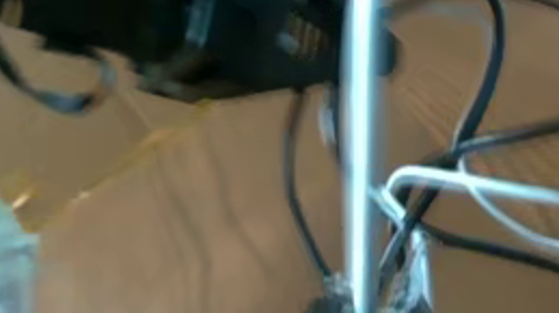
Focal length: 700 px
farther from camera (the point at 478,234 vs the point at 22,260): point at 22,260
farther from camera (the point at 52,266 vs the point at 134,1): point at 52,266
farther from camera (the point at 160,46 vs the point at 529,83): point at 529,83
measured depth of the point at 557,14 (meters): 0.660
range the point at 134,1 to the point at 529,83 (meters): 0.449
